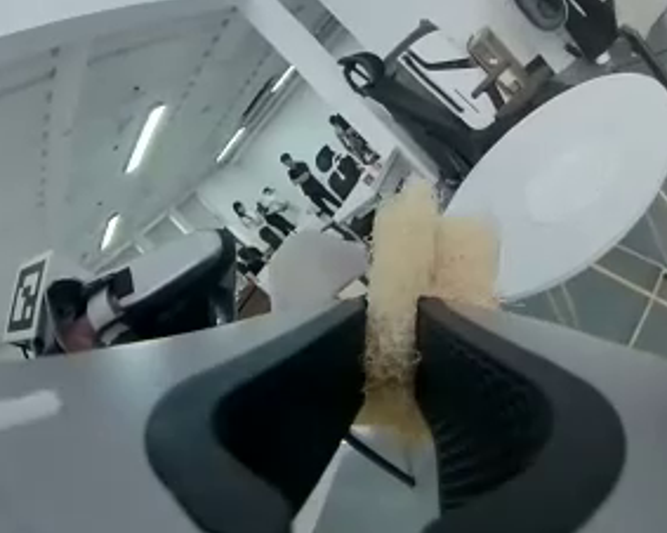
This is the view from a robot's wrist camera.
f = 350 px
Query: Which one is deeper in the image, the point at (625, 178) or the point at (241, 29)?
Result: the point at (241, 29)
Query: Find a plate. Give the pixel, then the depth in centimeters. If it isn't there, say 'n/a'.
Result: (588, 170), 39 cm
